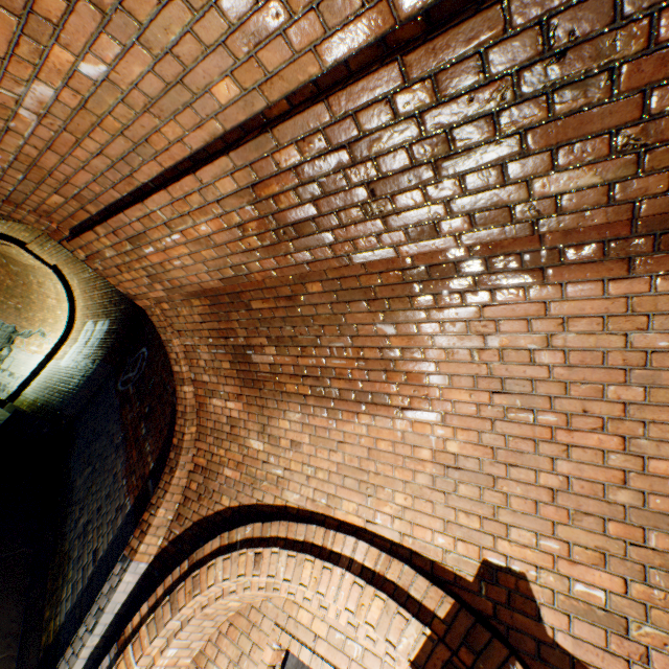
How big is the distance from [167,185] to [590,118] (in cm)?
206

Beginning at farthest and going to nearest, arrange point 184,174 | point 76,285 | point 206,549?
point 76,285, point 206,549, point 184,174

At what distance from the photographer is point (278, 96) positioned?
4.72ft

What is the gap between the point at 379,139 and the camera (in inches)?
52.4

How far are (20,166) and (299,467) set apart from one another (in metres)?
3.14

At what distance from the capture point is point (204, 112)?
160 centimetres

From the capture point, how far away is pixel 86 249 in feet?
10.3

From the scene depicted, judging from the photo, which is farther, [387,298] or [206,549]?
[206,549]

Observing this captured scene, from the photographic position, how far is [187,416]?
411 centimetres

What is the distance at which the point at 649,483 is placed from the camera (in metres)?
1.67

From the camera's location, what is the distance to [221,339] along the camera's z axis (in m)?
3.50

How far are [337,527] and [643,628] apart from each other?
6.16 ft

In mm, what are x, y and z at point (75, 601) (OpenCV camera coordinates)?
(-3076, 3175, 3977)

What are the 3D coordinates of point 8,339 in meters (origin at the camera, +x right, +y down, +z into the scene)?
(-12.03, 0.17, 12.36)

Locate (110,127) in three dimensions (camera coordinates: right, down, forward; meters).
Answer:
(-1.22, -1.13, 1.82)

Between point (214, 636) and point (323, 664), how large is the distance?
1.19 meters

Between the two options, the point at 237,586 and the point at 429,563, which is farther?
the point at 237,586

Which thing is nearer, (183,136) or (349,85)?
(349,85)

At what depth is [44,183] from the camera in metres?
2.49

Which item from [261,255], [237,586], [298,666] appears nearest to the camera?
[261,255]

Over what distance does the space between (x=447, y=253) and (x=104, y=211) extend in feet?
8.80

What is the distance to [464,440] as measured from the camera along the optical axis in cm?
221

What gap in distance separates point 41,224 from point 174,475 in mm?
2954
